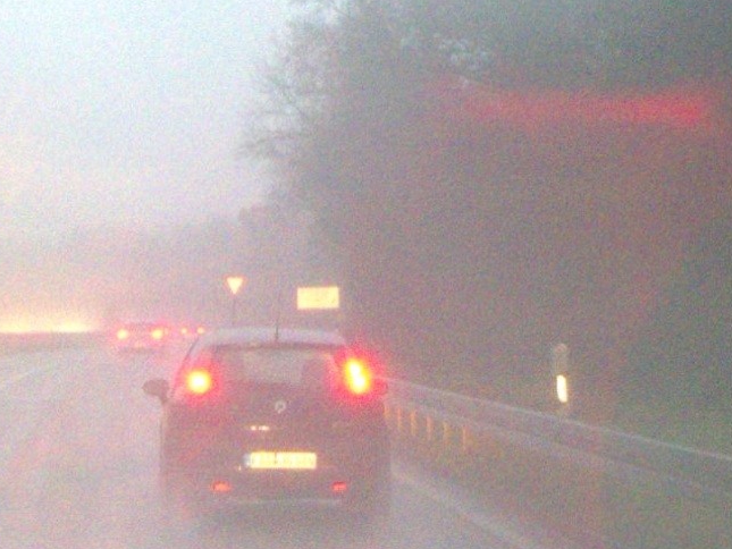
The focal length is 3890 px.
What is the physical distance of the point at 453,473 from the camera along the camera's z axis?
2730 cm

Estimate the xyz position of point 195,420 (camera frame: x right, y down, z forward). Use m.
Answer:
(-1.19, 1.02, 27.30)

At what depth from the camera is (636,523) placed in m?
26.8

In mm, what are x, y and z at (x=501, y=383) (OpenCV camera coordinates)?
(1036, 836, 30019)

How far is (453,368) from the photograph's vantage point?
30.2m

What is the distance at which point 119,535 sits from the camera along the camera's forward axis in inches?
1075

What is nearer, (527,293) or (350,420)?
(350,420)

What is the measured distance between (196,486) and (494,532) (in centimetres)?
211

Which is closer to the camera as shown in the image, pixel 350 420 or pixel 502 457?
pixel 350 420

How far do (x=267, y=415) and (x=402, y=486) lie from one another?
1073 mm

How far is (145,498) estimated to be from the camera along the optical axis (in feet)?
90.0

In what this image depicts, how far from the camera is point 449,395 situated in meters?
30.2

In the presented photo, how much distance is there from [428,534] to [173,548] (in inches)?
70.8

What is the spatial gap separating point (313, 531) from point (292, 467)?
467mm

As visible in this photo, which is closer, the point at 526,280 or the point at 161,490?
the point at 161,490

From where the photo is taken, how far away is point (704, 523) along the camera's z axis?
26095mm

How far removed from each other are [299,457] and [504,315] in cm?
332

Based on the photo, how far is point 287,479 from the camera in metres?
27.4

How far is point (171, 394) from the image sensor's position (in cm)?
2736

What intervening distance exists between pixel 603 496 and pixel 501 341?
142 centimetres

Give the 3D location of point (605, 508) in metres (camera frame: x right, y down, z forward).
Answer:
(1.85, 1.81, 30.18)
